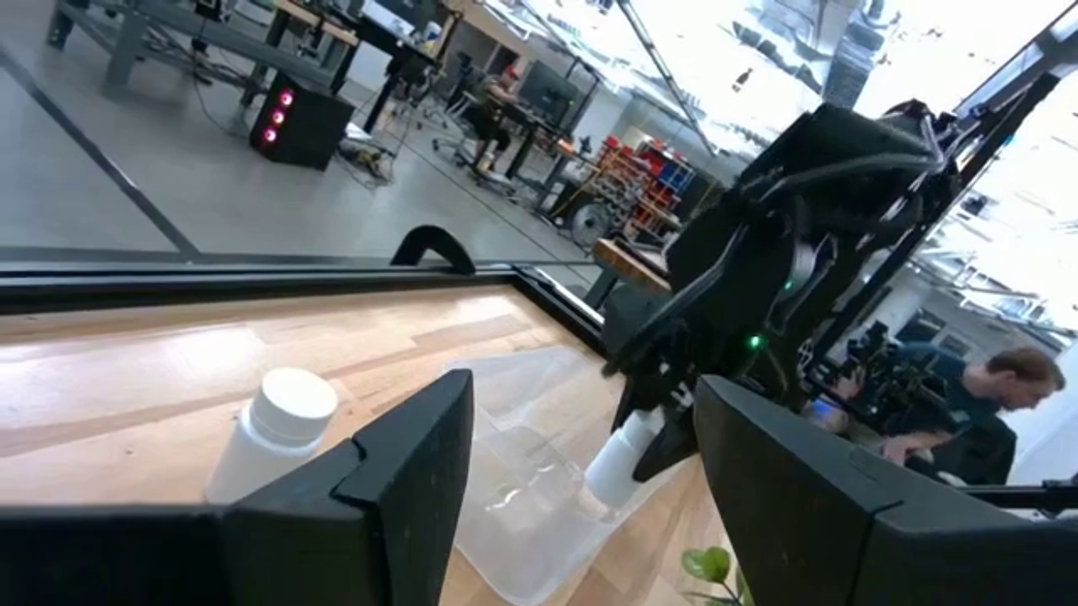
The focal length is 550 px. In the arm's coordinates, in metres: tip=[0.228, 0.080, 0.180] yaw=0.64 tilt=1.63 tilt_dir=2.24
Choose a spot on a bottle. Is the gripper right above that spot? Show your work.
Bottle: at (282, 421)
Spot straight below the gripper: below the image
Offset right in the image ≈ -0.074 m
Offset up in the image ≈ 0.124 m
Image right, in the arm's axes = (cos(yaw), sin(yaw)) = (cos(0.64), sin(0.64)) = (0.802, 0.597)
Image up, in the arm's axes = (-sin(yaw), cos(yaw)) = (-0.597, 0.802)
Move = offset right · image right + offset up · image up = -0.074 · (0.802, 0.597) + 0.124 · (-0.597, 0.802) = (-0.133, 0.055) m
New position = tip + move = (0.228, 0.080) + (-0.133, 0.055) = (0.095, 0.135) m
Distance to move = √((-0.133)² + 0.055²) = 0.144 m
Lined up (within 0.02 m)? 0.144 ≥ 0.02, so no
